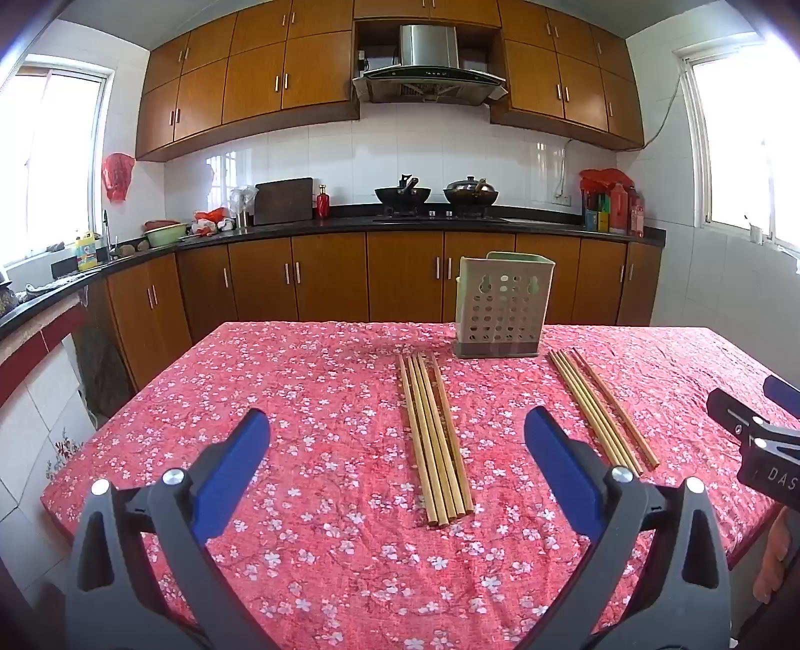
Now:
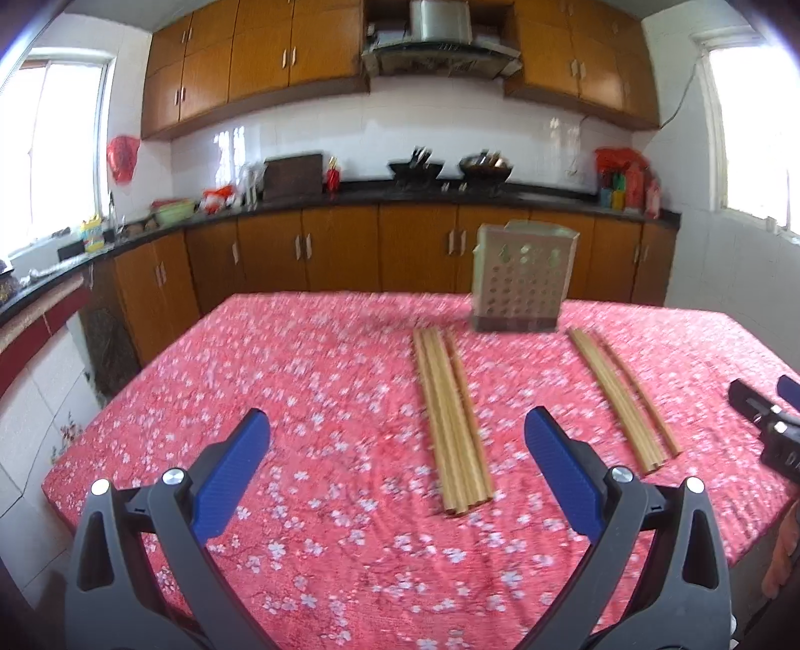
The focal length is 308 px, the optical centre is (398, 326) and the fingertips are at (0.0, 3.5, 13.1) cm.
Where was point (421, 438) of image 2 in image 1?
[405, 458]
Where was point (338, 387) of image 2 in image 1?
[328, 411]
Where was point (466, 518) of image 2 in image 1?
[448, 529]
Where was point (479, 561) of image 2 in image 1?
[461, 568]
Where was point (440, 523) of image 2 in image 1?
[423, 534]
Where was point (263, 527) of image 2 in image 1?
[259, 539]
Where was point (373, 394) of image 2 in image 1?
[361, 418]
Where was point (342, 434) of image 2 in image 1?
[331, 454]
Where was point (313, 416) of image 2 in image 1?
[304, 438]
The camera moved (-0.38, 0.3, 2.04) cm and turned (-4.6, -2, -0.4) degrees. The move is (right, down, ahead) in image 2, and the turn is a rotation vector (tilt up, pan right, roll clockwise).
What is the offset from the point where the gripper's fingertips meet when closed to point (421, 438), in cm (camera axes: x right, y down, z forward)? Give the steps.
In image 1: (405, 458)
Lens distortion: small
Corrected for the turn = (405, 458) rotated by (4.6, 2, 0.4) degrees = (415, 430)
Disparity in y = 430 − 438 = -8 px, too small to triangulate
Estimated depth ≈ 24.1 cm
Right of the camera ≈ 1.9 cm
Down from the camera ≈ 9.2 cm
Offset = (right, down, depth) − fingertips = (1.9, 9.2, 24.1) − (0.0, 3.5, 13.1) = (1.9, 5.7, 11.0) cm
Between the fingers? no
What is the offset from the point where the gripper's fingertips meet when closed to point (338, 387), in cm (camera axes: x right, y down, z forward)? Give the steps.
In image 1: (328, 411)
Lens distortion: small
Corrected for the turn = (328, 411) rotated by (4.6, 2, 0.4) degrees = (340, 384)
Disparity in y = 384 − 387 = -3 px, too small to triangulate
Estimated depth ≈ 30.2 cm
Right of the camera ≈ -6.0 cm
Down from the camera ≈ 6.1 cm
Offset = (right, down, depth) − fingertips = (-6.0, 6.1, 30.2) − (0.0, 3.5, 13.1) = (-6.0, 2.6, 17.1) cm
Between the fingers? no
